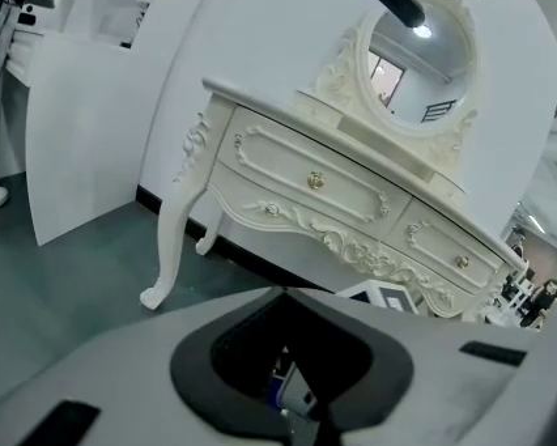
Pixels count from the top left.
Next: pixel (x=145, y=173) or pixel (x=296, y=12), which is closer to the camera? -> pixel (x=296, y=12)
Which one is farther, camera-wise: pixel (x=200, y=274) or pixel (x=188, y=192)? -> pixel (x=200, y=274)
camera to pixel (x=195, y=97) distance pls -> 73.1 centimetres
